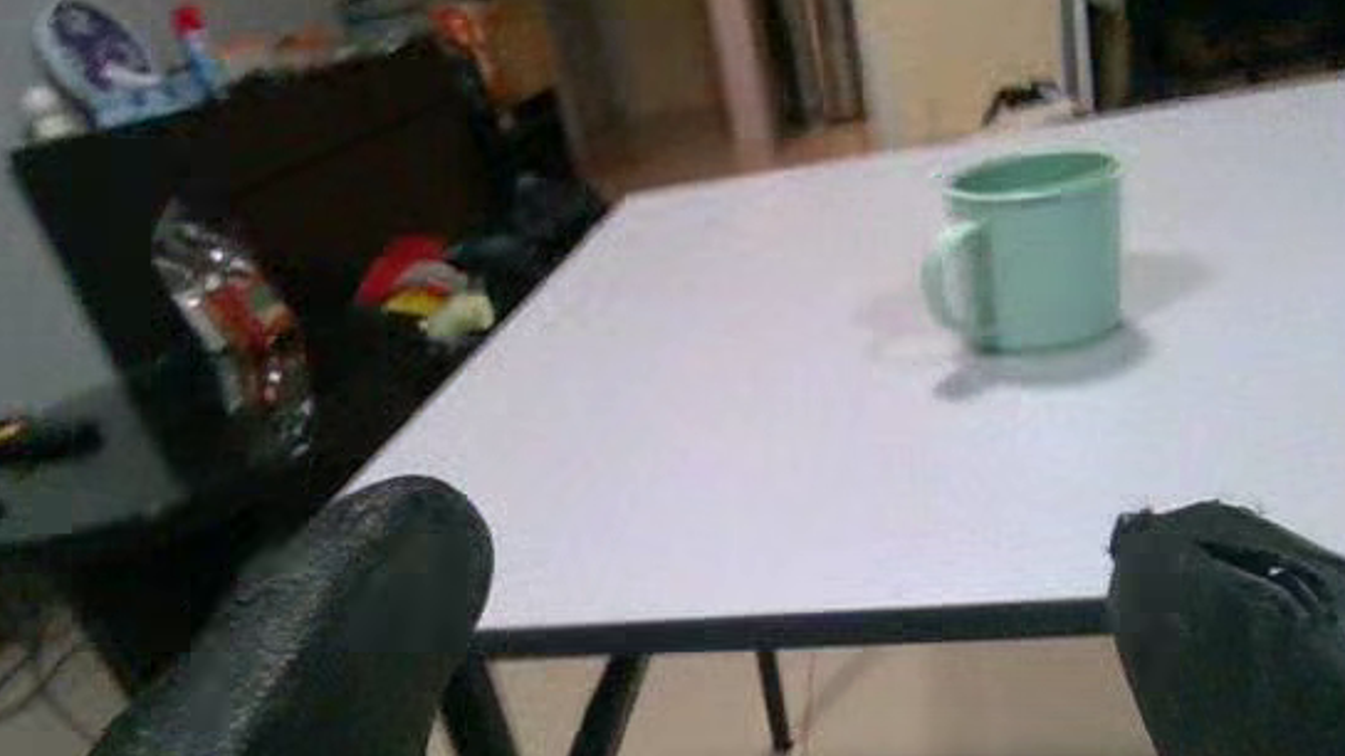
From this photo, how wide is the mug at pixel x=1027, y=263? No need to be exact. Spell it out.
eight centimetres
